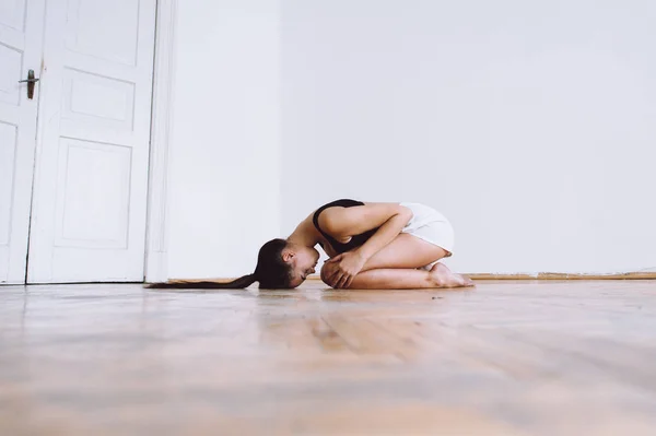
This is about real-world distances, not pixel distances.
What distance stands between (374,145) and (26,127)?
2.32m

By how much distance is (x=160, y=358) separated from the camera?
13.0 inches

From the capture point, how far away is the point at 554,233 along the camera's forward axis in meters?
3.89

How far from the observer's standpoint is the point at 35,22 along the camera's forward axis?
108 inches

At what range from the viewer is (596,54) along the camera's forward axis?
4035mm

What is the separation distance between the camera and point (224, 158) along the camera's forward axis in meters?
3.63

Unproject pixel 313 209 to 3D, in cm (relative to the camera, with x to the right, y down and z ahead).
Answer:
(-11, -7, 404)

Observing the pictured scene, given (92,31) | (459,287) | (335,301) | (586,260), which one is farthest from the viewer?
(586,260)

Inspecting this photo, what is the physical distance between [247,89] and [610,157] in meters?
2.74

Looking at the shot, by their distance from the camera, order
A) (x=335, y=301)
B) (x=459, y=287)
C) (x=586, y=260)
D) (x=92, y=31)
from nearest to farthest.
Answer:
(x=335, y=301) < (x=459, y=287) < (x=92, y=31) < (x=586, y=260)

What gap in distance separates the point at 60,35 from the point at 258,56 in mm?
1479

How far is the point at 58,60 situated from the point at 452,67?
272cm

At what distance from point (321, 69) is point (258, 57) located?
50 centimetres

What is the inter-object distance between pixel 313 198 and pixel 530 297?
2844 millimetres

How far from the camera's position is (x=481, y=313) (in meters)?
0.74

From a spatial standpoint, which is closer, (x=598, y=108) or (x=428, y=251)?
(x=428, y=251)

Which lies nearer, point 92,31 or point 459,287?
point 459,287

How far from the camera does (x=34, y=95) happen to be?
2701mm

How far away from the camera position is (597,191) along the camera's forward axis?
3.91m

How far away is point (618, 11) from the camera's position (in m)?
4.03

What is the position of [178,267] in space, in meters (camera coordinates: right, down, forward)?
(-0.92, 0.30, 3.26)

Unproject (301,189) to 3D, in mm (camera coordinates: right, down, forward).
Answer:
(-206, -218, 4055)

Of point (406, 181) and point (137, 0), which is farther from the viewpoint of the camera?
point (406, 181)
